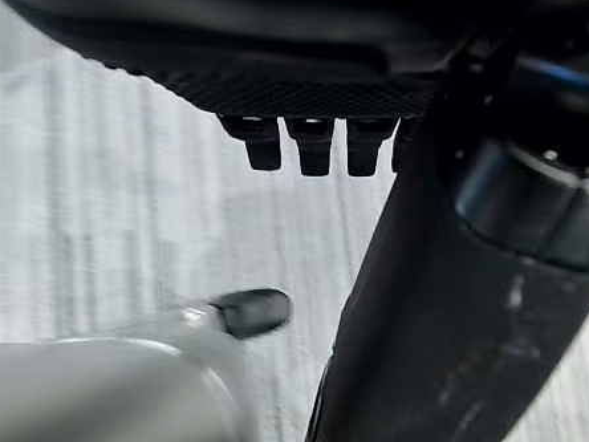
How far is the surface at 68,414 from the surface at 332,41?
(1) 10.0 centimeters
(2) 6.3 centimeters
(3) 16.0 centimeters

(3)

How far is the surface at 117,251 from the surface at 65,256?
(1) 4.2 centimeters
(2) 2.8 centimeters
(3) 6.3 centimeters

(3)

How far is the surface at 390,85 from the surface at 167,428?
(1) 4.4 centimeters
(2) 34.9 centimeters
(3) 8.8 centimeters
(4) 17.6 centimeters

(4)

